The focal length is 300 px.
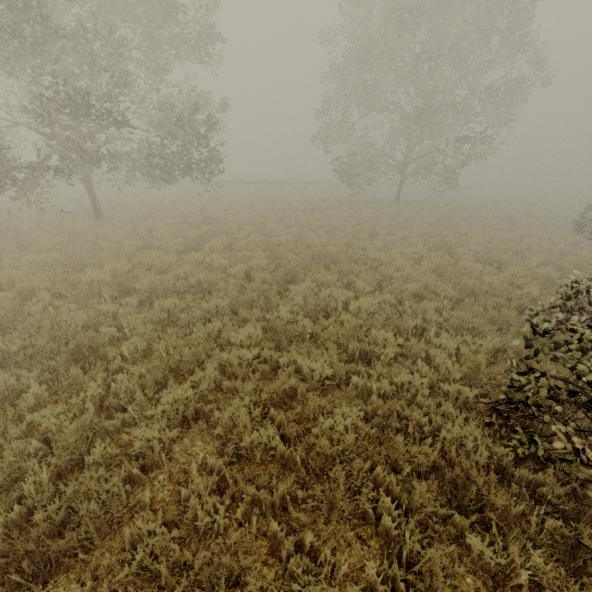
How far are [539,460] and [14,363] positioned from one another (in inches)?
329

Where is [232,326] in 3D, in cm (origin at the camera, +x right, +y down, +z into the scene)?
(-144, 68, 674)

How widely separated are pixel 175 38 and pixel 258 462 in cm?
1848

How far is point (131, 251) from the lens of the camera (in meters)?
10.5

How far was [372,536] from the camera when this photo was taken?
3182 mm

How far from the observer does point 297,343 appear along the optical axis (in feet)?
21.1

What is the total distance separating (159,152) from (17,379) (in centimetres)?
1327

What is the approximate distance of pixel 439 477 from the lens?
12.3 ft

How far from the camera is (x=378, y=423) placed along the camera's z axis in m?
4.40

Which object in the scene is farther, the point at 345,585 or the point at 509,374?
the point at 509,374

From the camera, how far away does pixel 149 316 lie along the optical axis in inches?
249

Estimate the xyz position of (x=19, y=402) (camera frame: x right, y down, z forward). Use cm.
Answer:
(-392, 152, 420)

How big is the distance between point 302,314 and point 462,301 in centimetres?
494

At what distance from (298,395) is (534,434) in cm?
329

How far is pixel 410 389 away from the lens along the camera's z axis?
16.5ft

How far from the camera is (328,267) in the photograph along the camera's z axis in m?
10.3

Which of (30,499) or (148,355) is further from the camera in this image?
(148,355)

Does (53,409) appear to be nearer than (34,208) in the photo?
Yes

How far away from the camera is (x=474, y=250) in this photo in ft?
41.9

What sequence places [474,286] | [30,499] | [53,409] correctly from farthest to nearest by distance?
[474,286] > [53,409] > [30,499]

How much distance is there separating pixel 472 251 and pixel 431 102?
1113 centimetres

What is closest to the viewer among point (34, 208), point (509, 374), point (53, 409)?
point (53, 409)
